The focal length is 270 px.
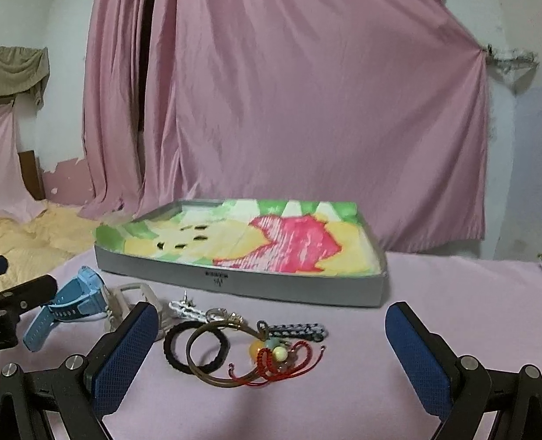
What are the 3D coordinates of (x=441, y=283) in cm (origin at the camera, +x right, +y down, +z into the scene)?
(21.2, 7.7, 28.0)

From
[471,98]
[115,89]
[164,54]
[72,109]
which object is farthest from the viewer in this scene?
[72,109]

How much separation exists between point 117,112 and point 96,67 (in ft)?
1.610

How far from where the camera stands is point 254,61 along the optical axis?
1.010 meters

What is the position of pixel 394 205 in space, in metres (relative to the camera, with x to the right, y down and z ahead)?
(0.496, -0.062, 1.007)

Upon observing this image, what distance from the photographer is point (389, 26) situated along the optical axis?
830 millimetres

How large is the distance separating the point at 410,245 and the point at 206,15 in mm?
1371

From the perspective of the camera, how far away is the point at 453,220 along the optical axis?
0.977m

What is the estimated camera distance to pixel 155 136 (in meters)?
1.116

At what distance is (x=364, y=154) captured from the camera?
1.010m

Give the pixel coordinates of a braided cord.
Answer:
[298,331]

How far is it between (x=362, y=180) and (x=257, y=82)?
59.4 cm

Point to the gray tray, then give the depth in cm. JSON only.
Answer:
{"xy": [294, 291], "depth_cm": 24.8}

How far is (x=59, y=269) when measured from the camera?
0.287 metres

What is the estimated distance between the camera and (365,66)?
0.925 metres

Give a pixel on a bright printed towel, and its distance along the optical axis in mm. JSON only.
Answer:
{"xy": [241, 243], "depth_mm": 391}

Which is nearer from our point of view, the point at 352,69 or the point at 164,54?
the point at 352,69

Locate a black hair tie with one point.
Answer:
(197, 346)

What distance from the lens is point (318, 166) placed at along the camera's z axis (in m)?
1.058

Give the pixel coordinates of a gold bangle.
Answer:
(224, 353)

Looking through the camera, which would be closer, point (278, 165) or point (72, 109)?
point (278, 165)

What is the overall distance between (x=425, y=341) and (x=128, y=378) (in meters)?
0.104

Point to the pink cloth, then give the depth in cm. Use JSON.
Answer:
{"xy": [421, 304], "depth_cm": 24.4}
